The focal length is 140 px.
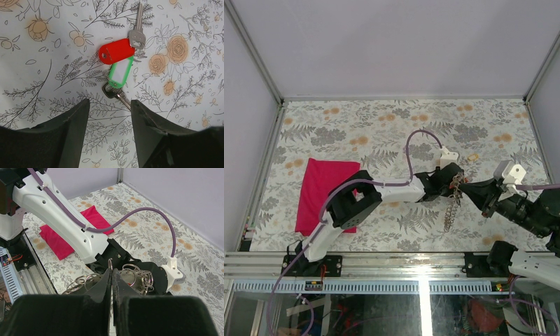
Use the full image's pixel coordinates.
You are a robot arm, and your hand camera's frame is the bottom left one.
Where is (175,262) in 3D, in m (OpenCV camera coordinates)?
(0.170, 0.024, 0.375)

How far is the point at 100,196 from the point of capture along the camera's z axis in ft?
2.766

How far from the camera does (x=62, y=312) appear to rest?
0.032m

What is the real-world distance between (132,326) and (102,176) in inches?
41.06

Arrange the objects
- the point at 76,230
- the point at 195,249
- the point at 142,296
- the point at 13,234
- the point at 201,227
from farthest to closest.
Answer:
the point at 201,227
the point at 195,249
the point at 13,234
the point at 76,230
the point at 142,296

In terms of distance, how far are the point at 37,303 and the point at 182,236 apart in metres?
0.759

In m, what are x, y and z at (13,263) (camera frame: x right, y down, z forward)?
(-0.391, 0.038, 0.529)

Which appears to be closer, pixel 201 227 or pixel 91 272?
pixel 91 272

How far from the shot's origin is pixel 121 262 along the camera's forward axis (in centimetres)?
29.4

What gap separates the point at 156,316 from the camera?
0.031 meters

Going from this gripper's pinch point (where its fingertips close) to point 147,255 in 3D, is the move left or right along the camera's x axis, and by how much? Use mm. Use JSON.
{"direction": "right", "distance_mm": 151}

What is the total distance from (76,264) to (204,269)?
536mm

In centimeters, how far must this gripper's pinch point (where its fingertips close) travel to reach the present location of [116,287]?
5.7

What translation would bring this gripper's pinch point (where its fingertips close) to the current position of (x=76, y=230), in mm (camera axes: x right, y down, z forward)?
(-65, -60, 98)

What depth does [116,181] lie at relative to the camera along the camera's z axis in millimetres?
1012

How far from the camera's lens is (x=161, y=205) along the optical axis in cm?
83.0

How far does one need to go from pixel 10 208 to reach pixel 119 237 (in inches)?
17.75

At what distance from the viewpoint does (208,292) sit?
51.6cm

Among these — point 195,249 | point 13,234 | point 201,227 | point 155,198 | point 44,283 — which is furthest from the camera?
point 155,198

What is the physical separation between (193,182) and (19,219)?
2.381 ft

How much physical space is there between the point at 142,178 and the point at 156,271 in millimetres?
782

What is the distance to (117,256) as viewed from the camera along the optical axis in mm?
291

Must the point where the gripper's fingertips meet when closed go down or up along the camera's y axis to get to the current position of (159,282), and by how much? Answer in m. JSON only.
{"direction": "down", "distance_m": 0.038}

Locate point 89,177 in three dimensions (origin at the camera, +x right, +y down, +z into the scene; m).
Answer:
(-0.151, -0.484, 0.863)

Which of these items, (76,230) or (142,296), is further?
(76,230)

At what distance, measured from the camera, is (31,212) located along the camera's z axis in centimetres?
24.5

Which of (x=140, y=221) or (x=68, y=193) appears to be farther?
(x=68, y=193)
